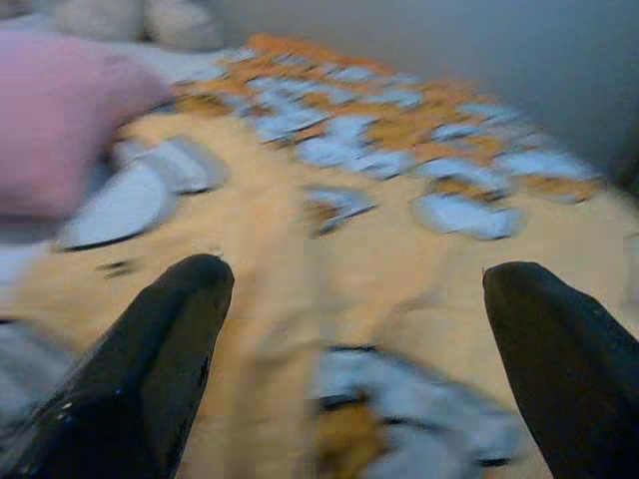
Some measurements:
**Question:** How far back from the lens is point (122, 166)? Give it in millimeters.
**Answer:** 421 millimeters

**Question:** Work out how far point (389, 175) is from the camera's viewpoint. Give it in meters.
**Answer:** 0.604 meters

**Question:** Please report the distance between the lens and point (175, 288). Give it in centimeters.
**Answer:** 7.9 centimeters

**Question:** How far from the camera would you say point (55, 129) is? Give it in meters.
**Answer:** 0.411 meters

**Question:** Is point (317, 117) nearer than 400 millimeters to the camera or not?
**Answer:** nope

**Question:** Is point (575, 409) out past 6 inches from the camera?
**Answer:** nope

